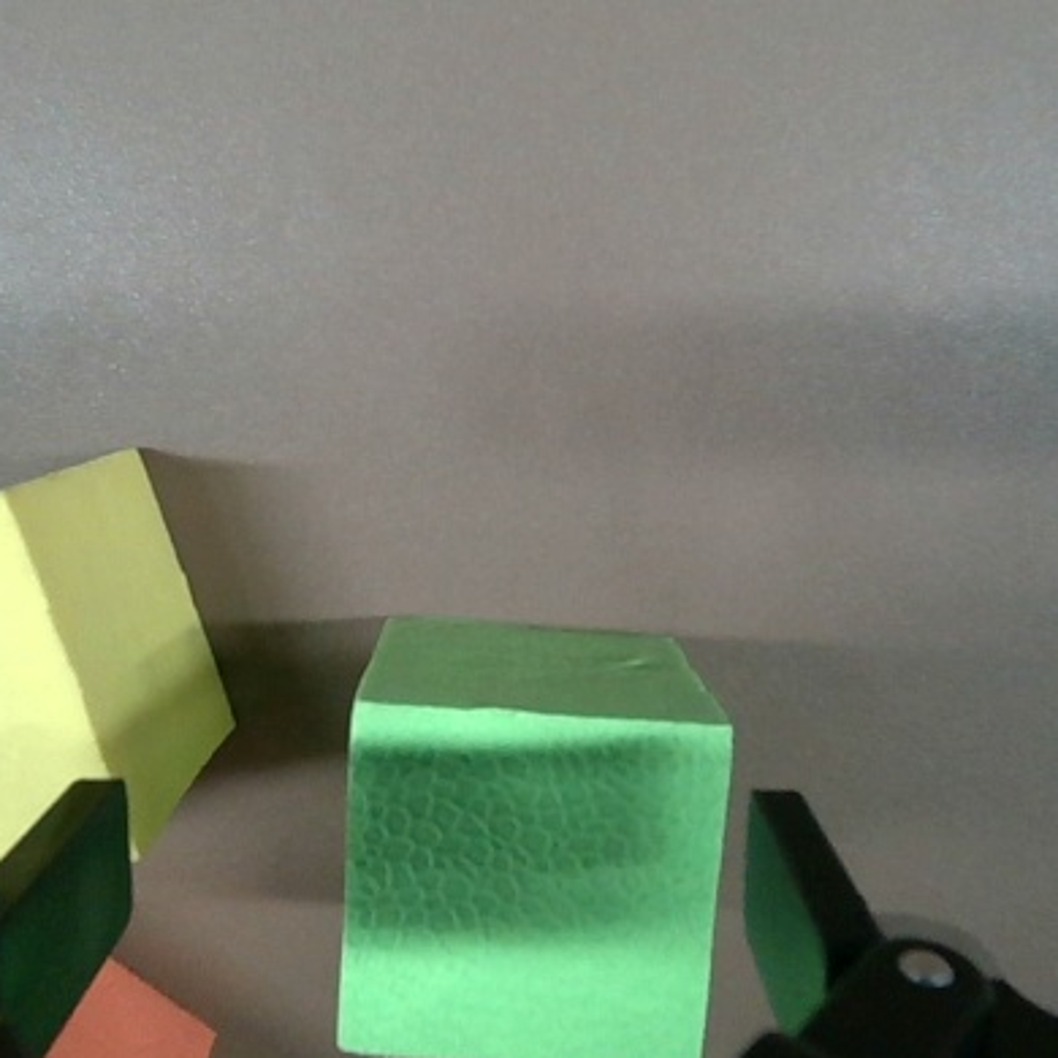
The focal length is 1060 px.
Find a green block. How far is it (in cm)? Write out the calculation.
Pixel: (541, 771)
Edges: (349, 833), (717, 861)
Span in the image = √((717 − 349)² + (861 − 833)²) = 369 px
Physical span ≈ 5.9 cm
Distance = focal length × physical span ÷ span in the image = 1060 × 5.9 ÷ 369 = 16.9 cm
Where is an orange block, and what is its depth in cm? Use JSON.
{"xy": [126, 1037], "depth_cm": 22.1}
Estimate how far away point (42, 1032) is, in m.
0.12
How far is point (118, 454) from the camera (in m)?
0.21
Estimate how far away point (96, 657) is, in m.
0.17
